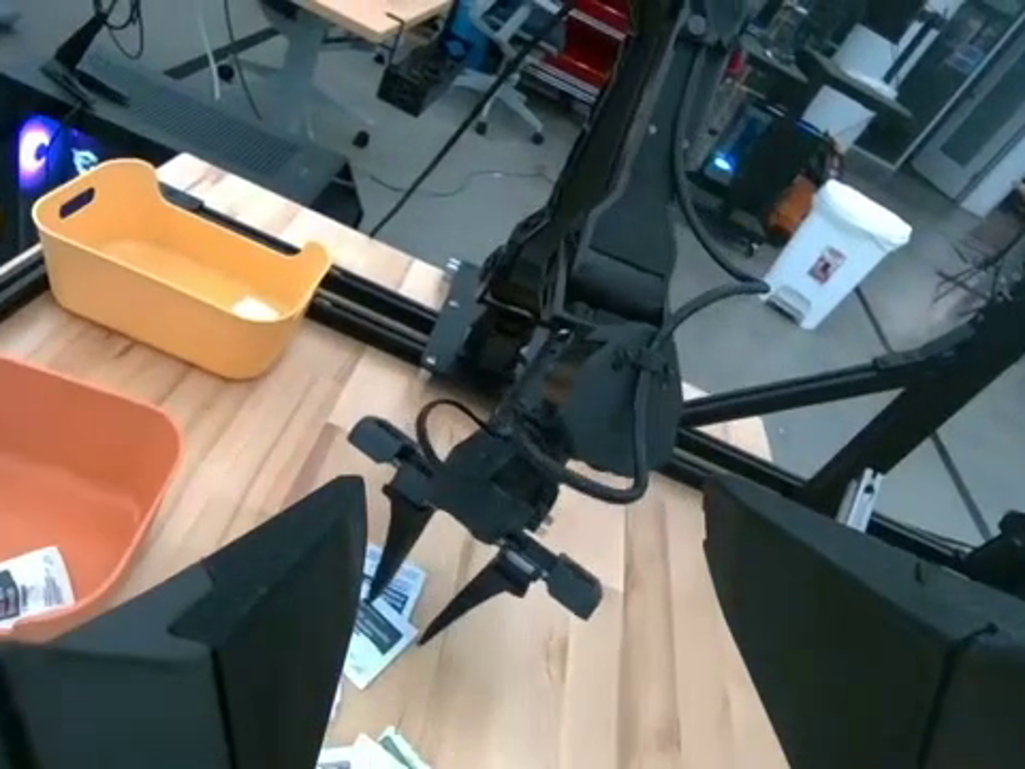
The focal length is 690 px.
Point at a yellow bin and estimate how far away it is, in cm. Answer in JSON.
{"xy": [218, 321], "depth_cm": 50.9}
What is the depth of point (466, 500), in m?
0.38
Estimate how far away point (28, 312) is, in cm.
52.5
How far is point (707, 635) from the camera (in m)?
0.57
